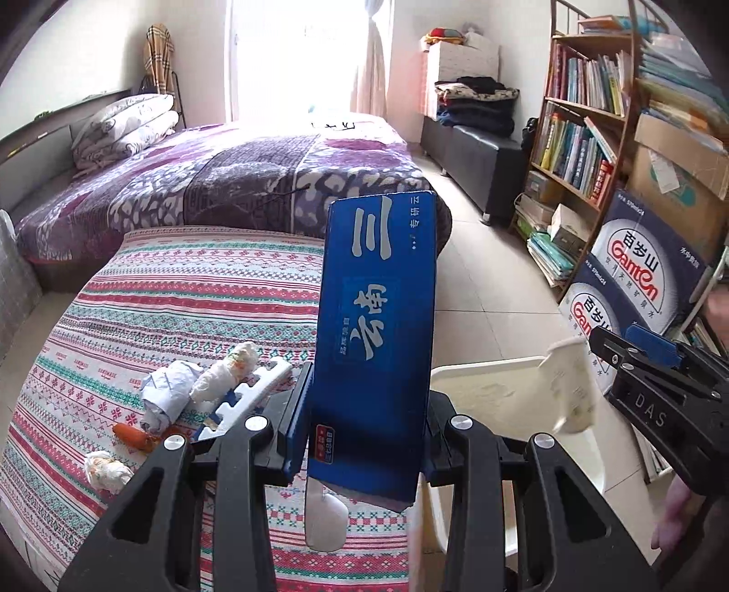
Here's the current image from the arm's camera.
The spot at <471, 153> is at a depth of 46.9 inches.
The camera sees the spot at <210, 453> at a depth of 2.6 inches.
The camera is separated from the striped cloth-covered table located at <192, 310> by 13.5 inches.
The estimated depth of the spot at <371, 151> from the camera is 26.1 inches.
